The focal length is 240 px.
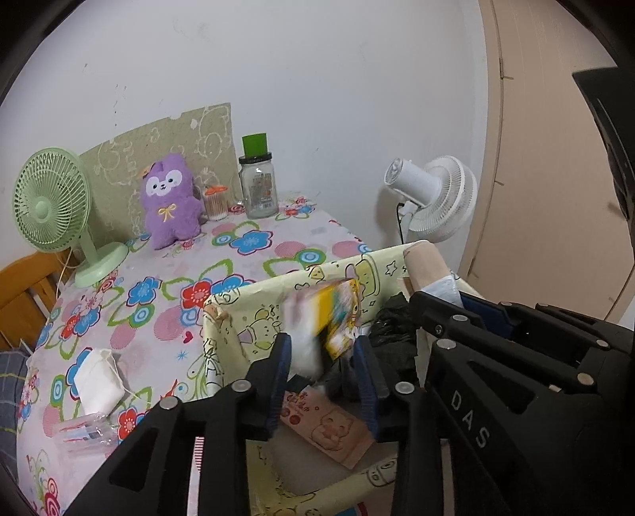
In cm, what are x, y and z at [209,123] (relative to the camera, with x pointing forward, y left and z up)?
(46.8, 27.3, 37.9)

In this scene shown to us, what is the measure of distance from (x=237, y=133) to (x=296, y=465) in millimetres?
655

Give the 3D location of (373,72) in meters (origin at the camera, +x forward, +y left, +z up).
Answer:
(0.530, -0.159, 0.616)

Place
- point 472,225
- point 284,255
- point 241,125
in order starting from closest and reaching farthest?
point 284,255 < point 241,125 < point 472,225

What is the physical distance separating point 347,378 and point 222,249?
350mm

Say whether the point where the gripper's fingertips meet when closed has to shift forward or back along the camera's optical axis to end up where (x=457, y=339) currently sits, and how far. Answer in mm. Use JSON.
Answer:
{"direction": "back", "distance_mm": 46}

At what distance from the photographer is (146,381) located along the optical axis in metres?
0.208

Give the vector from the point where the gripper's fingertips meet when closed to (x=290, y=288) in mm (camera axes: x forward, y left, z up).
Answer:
(57, 23, 26)

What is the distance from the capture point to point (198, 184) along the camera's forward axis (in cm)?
54.3

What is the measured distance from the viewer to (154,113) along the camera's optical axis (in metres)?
0.383

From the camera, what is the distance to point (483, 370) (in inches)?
2.38

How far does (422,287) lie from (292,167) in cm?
59.7

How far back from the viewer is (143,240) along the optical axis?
1.636 feet

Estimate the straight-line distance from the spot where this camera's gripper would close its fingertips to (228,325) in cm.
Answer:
8.3

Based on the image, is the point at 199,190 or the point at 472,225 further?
the point at 472,225

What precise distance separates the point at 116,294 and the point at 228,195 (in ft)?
1.261

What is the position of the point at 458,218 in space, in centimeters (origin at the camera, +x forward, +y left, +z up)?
(57.5, -37.4, 16.2)

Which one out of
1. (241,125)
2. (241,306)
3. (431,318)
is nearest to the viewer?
(431,318)

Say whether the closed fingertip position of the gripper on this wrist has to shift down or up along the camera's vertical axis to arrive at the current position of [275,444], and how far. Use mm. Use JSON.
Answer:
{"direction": "down", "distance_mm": 99}

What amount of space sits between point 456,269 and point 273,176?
3.834 feet

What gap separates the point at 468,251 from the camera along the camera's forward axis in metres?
1.124

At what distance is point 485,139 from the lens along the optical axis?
0.803 metres

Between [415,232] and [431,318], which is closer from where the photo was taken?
[431,318]

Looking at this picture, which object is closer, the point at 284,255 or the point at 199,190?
the point at 284,255

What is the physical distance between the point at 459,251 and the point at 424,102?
0.799 metres

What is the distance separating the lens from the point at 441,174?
627 mm

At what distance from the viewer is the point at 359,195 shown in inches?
30.22
